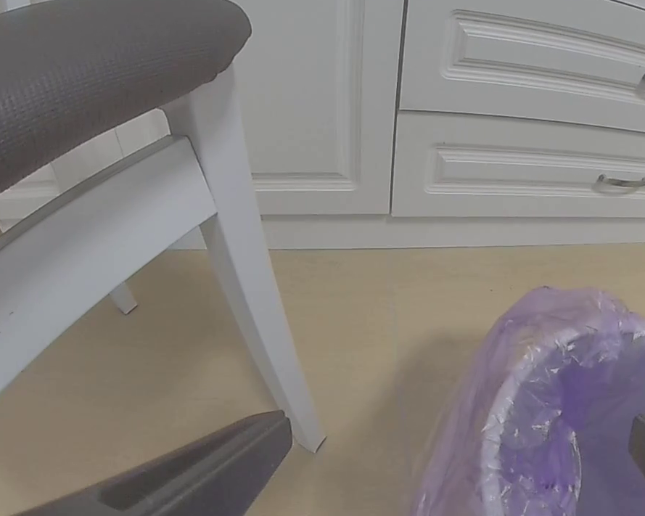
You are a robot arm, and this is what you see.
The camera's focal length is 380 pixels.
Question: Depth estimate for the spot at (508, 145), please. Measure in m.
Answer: Around 0.477 meters.

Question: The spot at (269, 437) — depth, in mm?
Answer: Around 96 millimeters.

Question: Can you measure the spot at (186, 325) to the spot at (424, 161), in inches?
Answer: Around 16.9 inches.

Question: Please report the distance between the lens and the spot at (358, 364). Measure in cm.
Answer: Around 50.8 centimeters.

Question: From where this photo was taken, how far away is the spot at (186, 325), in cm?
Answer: Around 58.5 centimeters.

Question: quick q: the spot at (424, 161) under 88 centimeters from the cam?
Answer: Yep.

